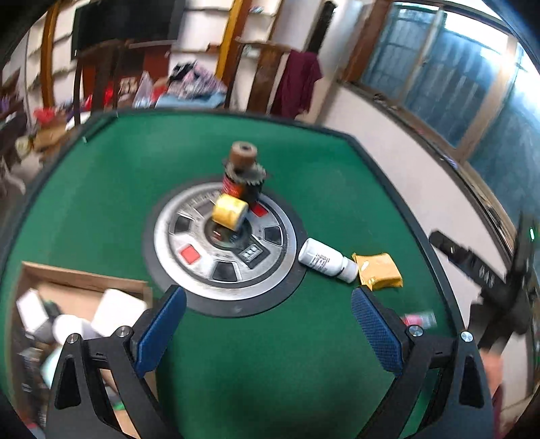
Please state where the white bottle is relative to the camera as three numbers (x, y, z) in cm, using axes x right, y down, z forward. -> [5.8, 3.4, 24.9]
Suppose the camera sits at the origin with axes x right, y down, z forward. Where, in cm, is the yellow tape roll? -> [-4.9, -1.8, 25.2]
